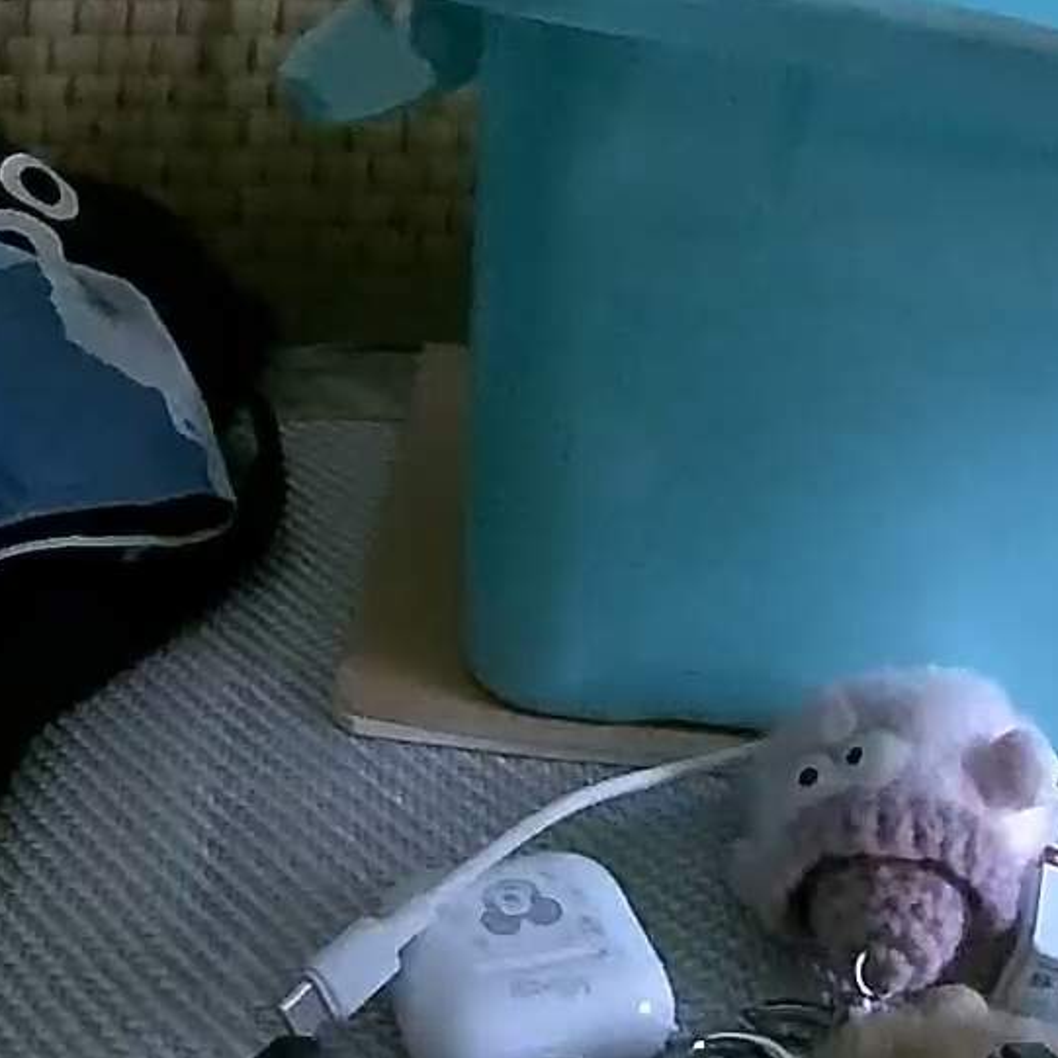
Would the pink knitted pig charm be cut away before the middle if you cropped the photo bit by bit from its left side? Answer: No
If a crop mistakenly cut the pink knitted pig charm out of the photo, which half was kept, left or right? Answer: Left
